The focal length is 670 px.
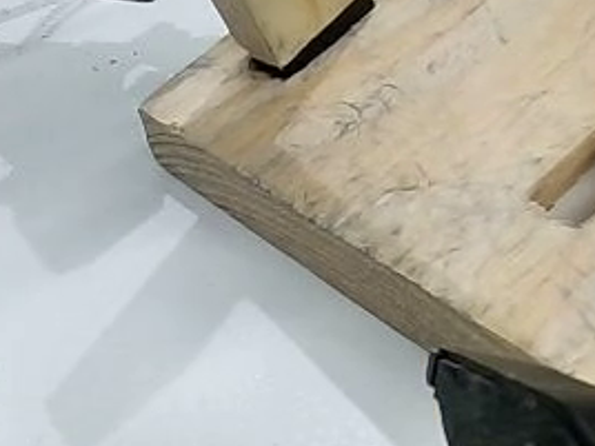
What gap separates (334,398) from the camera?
15.7cm

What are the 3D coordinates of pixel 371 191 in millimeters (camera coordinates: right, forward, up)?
(17, 162, 7)

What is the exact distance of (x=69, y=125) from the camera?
0.242 m

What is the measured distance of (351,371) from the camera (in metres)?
0.161

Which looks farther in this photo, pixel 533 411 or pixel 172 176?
pixel 172 176

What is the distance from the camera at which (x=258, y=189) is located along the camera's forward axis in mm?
173

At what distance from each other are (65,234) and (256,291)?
6.9 centimetres

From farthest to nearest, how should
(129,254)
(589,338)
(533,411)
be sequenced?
1. (129,254)
2. (589,338)
3. (533,411)

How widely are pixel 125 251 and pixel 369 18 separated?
9.6 centimetres

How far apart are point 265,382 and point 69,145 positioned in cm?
12.2

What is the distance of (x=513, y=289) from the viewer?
13.8 cm

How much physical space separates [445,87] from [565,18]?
3.5 centimetres

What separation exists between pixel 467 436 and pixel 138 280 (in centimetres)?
12.1

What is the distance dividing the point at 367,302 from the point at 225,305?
0.038 metres

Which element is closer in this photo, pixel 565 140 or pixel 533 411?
pixel 533 411

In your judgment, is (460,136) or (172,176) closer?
(460,136)

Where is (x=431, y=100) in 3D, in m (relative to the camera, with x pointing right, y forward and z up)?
(0.032, 0.177, 0.029)

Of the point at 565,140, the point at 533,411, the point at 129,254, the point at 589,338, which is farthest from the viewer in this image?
the point at 129,254

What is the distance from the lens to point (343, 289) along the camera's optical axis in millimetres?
174

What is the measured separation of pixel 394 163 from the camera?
0.166 meters

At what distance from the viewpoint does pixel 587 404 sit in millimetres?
72

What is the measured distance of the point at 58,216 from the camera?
213 millimetres

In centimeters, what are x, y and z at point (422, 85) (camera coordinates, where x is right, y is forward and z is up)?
(3.1, 18.2, 3.3)
